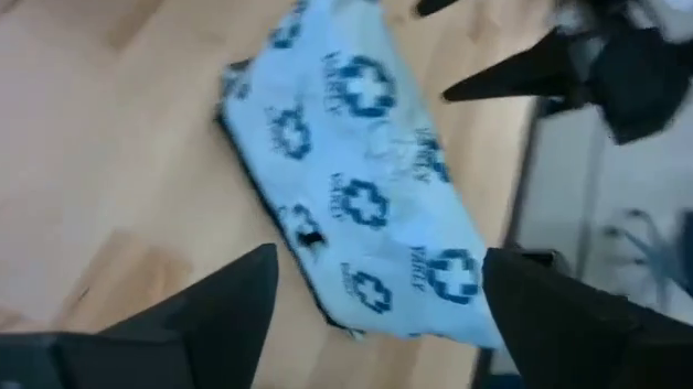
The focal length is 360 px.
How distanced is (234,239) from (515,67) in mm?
188

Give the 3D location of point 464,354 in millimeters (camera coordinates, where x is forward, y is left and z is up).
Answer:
(308, -102, -139)

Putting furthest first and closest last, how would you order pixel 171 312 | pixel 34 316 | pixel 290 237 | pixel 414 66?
pixel 414 66 > pixel 290 237 > pixel 34 316 > pixel 171 312

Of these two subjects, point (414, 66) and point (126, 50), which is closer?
point (126, 50)

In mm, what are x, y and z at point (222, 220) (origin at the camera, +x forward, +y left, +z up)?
(220, 76, -16)

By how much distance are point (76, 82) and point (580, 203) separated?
1951 millimetres

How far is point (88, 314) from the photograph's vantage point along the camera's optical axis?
176 millimetres

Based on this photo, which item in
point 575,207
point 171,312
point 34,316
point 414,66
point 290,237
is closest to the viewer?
point 171,312

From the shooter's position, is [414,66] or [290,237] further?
[414,66]

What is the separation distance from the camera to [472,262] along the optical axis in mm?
164

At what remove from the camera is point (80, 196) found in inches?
7.20

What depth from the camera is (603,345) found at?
0.06m

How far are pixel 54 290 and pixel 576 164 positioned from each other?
200.0 cm

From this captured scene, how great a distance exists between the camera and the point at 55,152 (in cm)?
18.1

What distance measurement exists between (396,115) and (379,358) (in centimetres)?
18.7

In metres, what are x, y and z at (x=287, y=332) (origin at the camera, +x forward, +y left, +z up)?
(0.226, 0.037, -0.088)

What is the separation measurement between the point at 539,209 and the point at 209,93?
5.536ft

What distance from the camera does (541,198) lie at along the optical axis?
1.62 metres

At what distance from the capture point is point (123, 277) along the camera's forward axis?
0.612 ft

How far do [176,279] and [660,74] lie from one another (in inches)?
10.70

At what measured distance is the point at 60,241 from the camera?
0.17 meters

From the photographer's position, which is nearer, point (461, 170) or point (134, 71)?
point (134, 71)

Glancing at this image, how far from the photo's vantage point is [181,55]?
22.5 cm
